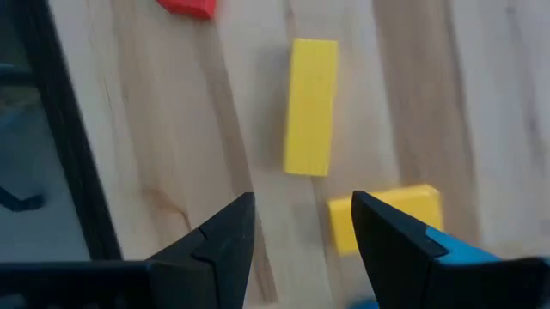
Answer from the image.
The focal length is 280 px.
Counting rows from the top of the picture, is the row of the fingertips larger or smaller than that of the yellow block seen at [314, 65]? Larger.
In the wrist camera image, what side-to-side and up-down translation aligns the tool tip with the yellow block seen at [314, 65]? Right: 0.007 m, up: 0.049 m.
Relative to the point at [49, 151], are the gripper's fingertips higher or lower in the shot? Lower.
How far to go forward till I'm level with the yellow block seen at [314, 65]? 0.057 m.
